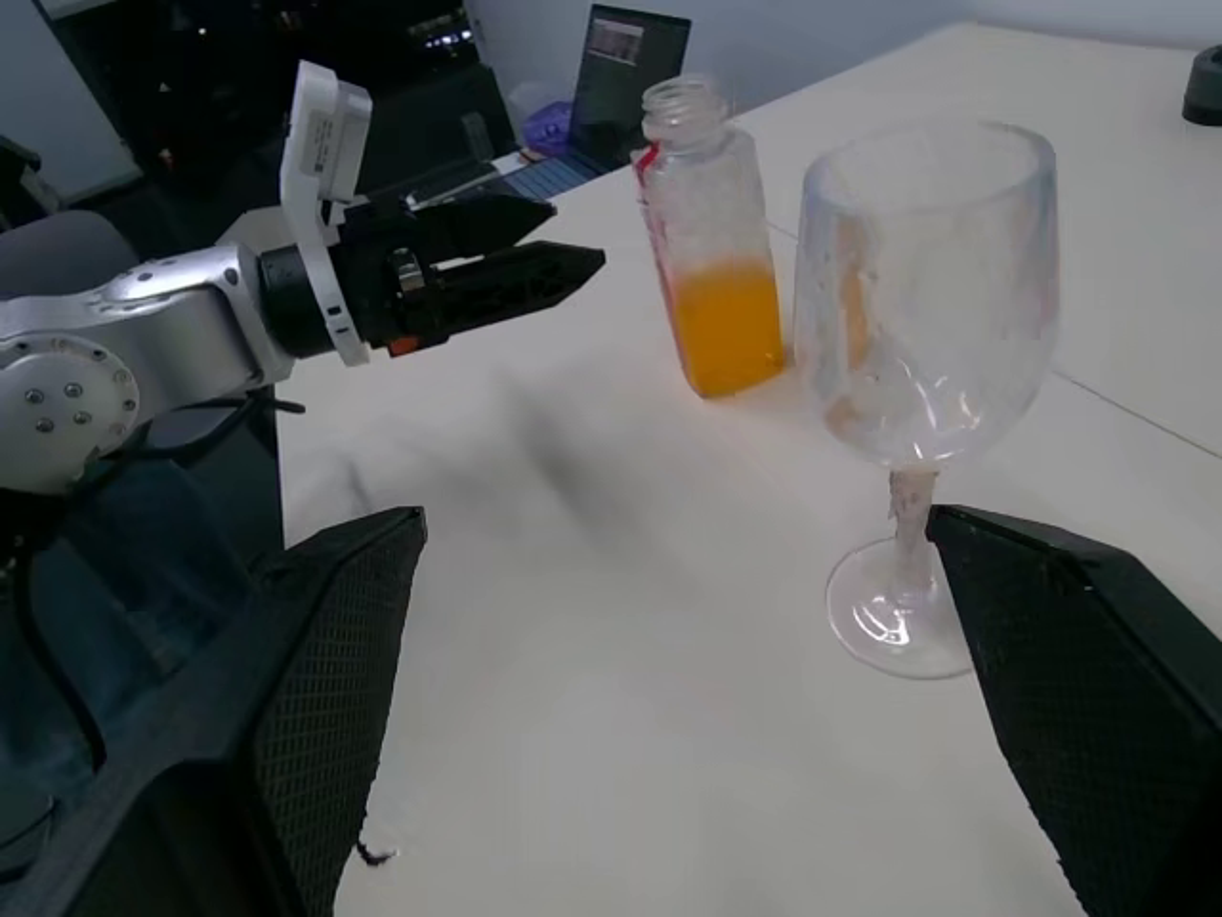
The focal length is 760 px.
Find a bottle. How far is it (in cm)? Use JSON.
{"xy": [697, 167], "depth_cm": 34.1}
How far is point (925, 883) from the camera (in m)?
0.219
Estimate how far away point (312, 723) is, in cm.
6.6
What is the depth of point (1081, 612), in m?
0.071
